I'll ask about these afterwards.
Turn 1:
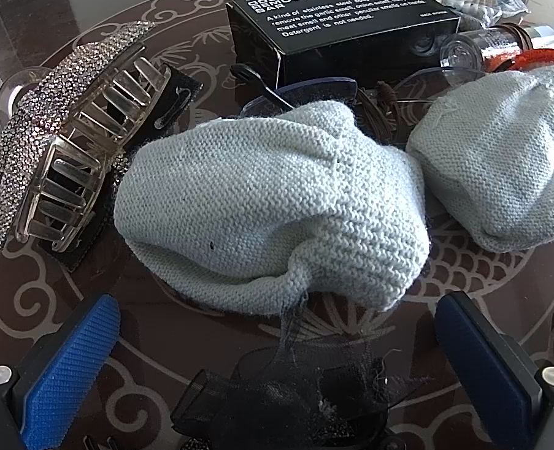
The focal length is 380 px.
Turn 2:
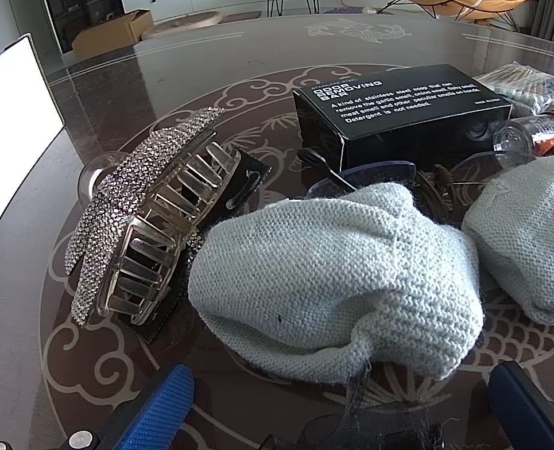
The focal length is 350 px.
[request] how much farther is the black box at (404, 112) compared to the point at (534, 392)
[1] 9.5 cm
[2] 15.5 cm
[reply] 1
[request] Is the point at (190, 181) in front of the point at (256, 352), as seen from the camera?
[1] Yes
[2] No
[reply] 2
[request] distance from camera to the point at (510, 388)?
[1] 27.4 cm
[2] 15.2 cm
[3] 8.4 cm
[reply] 3
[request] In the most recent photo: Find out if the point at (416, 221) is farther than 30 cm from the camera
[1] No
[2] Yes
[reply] 1
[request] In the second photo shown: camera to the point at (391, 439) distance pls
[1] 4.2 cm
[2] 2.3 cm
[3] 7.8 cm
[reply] 3
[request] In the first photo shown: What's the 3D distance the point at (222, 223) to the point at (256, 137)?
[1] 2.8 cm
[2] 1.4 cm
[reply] 1
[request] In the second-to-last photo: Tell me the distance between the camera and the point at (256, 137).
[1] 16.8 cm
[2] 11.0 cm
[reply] 2
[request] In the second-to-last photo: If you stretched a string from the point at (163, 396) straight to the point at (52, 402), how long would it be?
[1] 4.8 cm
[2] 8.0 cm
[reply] 1
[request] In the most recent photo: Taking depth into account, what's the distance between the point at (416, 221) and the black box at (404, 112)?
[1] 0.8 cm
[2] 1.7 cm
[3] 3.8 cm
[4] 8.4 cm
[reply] 4
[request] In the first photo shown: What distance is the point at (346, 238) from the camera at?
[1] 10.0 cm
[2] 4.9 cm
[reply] 1
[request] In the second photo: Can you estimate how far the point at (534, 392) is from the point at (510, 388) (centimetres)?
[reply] 1.0 cm
